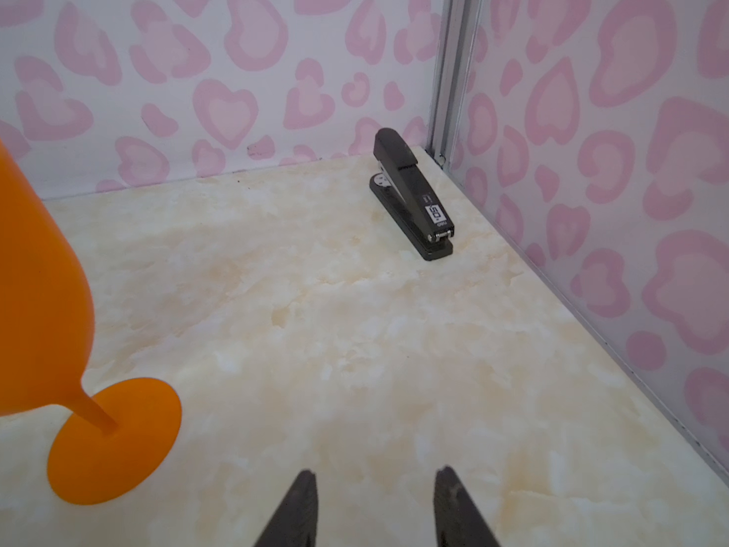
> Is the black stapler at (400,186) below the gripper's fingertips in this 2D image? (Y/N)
N.
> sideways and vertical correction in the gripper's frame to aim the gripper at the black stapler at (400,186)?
3.2cm to the right, then 3.0cm up.
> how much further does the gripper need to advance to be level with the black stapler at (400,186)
Approx. 29.4cm.
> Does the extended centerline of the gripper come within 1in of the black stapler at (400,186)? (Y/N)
N.
